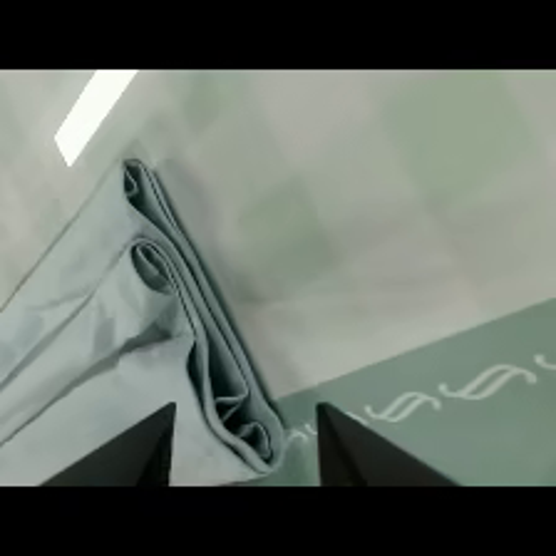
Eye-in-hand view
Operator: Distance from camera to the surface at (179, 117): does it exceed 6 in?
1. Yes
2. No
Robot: 1
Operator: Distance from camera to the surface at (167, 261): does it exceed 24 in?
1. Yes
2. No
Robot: 2
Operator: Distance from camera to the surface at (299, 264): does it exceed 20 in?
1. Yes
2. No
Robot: 2
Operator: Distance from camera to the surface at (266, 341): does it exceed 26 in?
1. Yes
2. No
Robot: 2
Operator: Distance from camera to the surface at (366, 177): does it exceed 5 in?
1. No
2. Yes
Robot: 2
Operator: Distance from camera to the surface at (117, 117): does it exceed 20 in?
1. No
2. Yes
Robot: 1
